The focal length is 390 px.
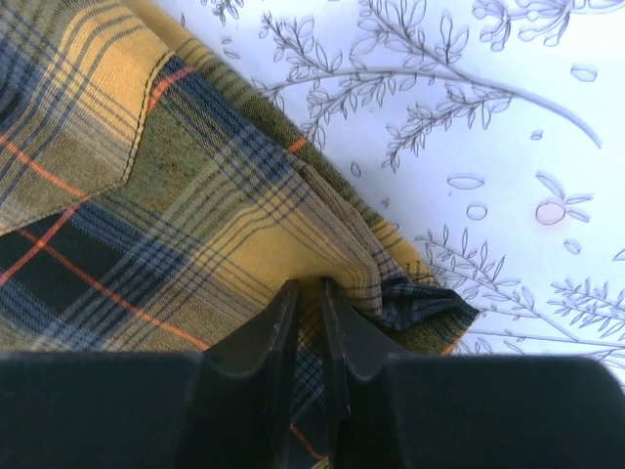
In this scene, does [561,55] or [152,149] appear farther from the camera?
[152,149]

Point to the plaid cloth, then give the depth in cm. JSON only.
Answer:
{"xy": [195, 225], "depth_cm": 14.1}

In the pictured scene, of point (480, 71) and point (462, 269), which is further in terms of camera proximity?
point (462, 269)

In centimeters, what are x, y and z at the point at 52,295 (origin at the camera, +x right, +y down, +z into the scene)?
(-10.5, 2.3, 15.3)

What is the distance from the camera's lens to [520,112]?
0.114 metres

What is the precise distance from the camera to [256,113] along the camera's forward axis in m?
0.130

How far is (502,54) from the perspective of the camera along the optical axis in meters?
0.109

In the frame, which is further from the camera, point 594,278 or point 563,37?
point 594,278

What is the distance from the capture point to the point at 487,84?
0.113m

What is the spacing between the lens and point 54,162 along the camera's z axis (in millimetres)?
142

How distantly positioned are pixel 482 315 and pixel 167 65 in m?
0.142

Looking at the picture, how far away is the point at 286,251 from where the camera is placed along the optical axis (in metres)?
0.138

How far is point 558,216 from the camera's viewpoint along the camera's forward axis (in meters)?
0.123

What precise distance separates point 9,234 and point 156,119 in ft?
0.259

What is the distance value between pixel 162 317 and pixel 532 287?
0.140 metres

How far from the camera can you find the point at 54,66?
0.431ft

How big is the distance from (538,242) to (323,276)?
0.074 metres

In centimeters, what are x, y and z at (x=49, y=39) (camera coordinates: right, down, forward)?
(-8.9, -6.7, 12.8)
